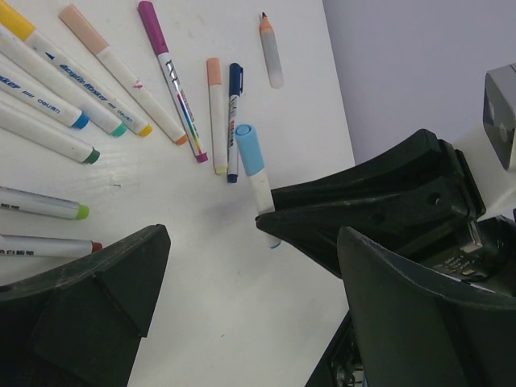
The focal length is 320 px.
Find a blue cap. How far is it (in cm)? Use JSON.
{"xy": [246, 136], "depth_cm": 17.3}
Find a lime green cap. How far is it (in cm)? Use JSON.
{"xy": [83, 213], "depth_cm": 19.6}
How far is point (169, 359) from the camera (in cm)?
24.3
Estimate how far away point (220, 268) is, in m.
0.305
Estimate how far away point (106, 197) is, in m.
0.218
